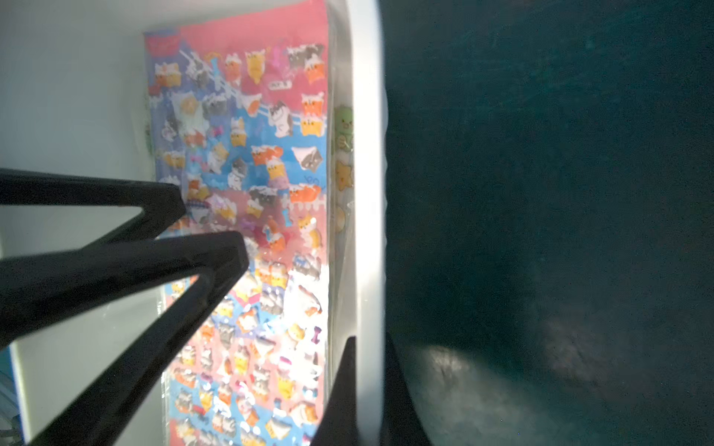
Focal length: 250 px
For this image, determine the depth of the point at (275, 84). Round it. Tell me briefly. 4in or so.
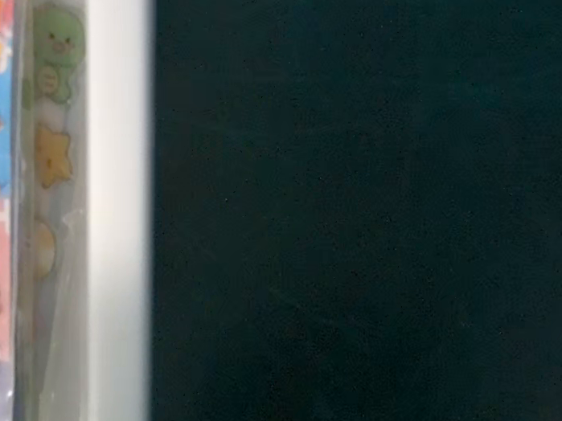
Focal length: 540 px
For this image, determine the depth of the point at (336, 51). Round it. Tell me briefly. 4in or so.
